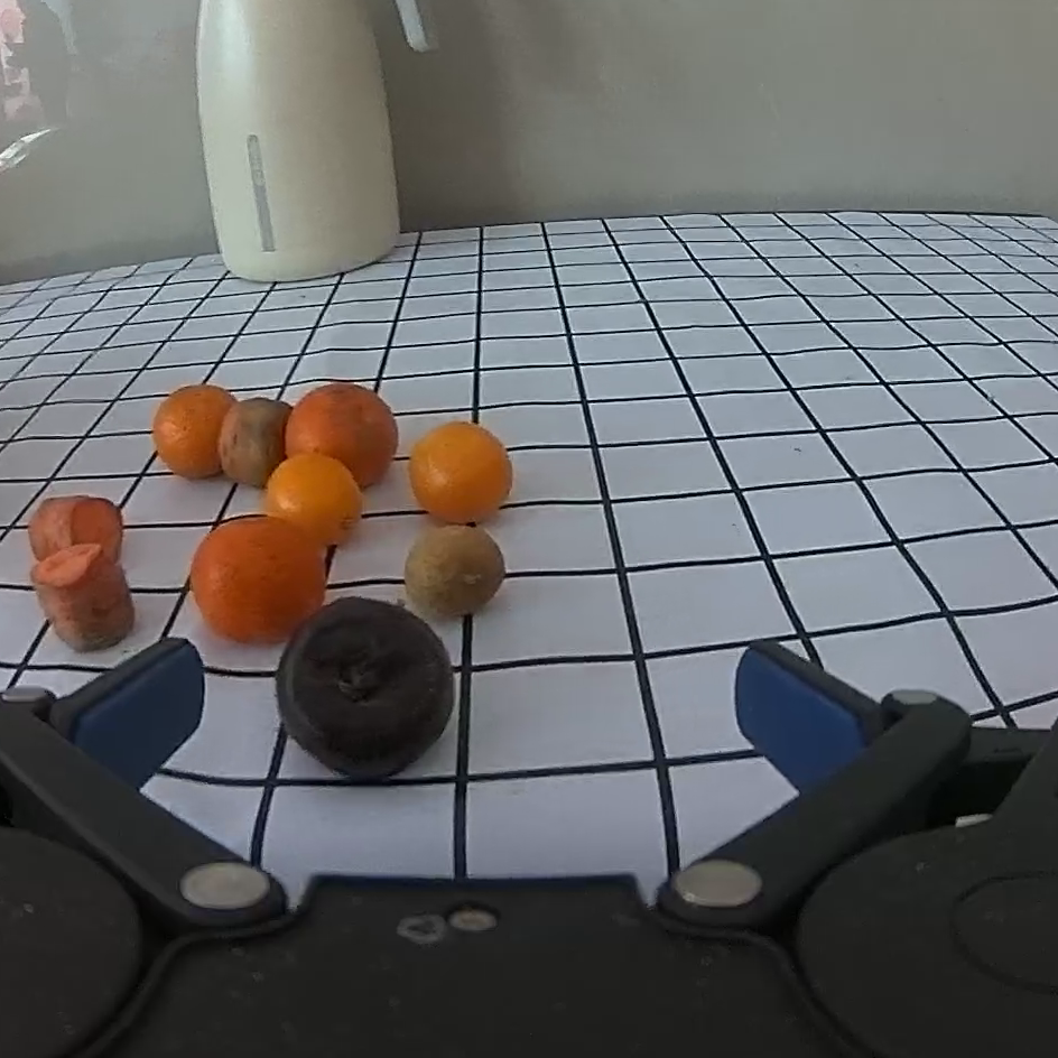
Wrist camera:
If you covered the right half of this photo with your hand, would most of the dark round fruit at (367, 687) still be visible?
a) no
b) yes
b)
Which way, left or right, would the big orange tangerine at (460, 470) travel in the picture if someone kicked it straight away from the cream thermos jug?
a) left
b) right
b)
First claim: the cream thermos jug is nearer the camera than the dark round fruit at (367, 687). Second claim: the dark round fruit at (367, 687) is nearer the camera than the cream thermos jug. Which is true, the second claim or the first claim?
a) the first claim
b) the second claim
b)
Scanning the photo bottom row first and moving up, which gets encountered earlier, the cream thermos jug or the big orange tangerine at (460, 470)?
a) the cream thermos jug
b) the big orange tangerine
b)
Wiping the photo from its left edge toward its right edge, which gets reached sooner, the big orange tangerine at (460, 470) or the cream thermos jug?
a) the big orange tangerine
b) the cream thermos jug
b)
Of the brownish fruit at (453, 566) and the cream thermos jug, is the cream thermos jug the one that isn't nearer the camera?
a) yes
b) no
a)
